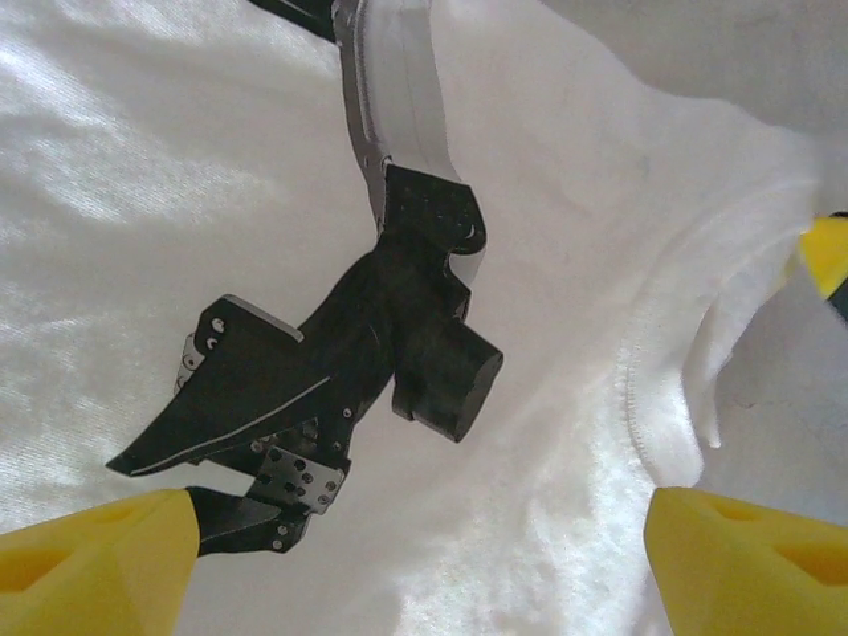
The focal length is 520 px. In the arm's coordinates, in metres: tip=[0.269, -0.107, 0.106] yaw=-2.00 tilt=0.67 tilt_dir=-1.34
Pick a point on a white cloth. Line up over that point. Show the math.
White cloth: at (178, 166)
Where the gripper would land: (305, 437)
Error right in the image ≈ -0.027 m
Error up in the image ≈ 0.076 m
Image right, in the arm's axes = (cos(yaw), sin(yaw)) = (cos(-2.00), sin(-2.00)) = (-0.416, -0.909)
Image up, in the arm's axes = (-sin(yaw), cos(yaw)) = (0.909, -0.416)
Move = error right · image right + error up · image up = -0.027 · (-0.416, -0.909) + 0.076 · (0.909, -0.416) = (0.080, -0.007) m
Target = tip + move = (0.269, -0.107) + (0.080, -0.007) = (0.349, -0.114) m
Distance to move = √(0.080² + (-0.007)²) = 0.080 m
Lined up already (within 0.02 m)? 0.080 ≥ 0.02, so no
